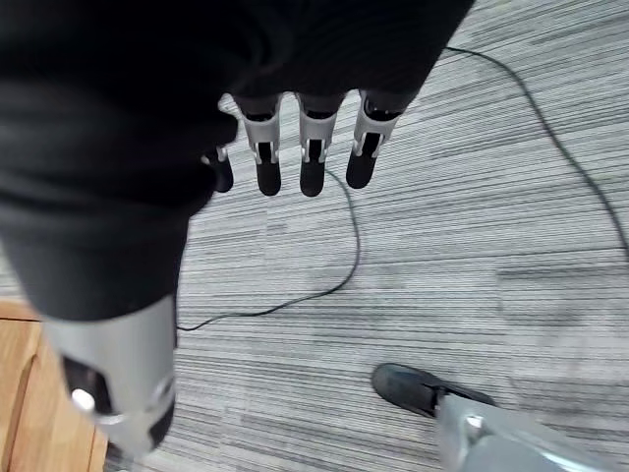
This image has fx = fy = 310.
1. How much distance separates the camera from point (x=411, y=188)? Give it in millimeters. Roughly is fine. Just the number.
584
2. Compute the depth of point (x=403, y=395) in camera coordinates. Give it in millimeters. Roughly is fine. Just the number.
474
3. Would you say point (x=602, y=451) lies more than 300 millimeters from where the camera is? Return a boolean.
True
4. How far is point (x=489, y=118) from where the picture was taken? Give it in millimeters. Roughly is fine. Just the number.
553
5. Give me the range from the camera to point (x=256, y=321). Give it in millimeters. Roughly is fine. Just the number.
647
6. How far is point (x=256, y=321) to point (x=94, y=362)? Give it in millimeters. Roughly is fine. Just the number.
600
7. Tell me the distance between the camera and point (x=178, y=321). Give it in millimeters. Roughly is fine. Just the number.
729
